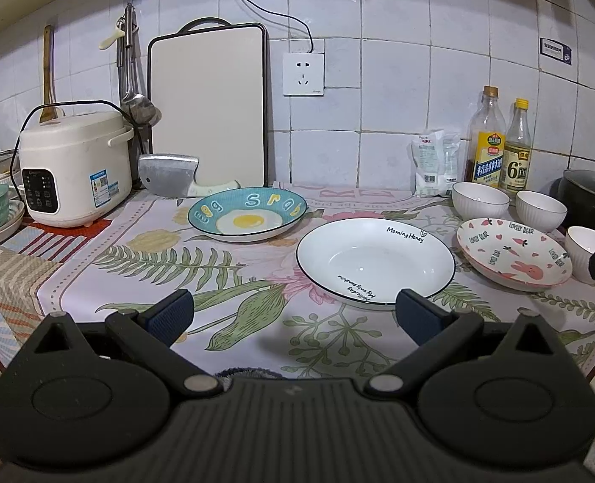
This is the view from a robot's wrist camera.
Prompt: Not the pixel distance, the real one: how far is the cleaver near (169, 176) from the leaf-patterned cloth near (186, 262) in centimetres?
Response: ~30.5 centimetres

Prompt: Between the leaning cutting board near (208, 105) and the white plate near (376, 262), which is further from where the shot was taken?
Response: the leaning cutting board

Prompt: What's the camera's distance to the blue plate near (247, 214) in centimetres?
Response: ~56.2 centimetres

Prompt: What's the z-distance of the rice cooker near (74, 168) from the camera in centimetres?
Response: ~46.3 centimetres

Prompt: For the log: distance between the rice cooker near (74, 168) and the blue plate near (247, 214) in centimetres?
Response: ~34.3 centimetres

